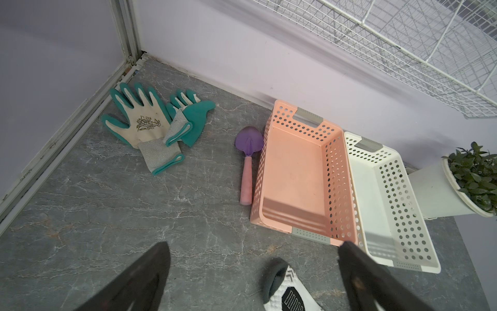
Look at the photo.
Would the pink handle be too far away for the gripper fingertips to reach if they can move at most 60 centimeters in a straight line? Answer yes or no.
No
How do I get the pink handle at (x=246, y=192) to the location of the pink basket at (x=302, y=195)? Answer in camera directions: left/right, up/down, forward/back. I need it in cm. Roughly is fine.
right: 14, then down: 2, then forward: 7
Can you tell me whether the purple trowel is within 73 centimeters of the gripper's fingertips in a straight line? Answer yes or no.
Yes
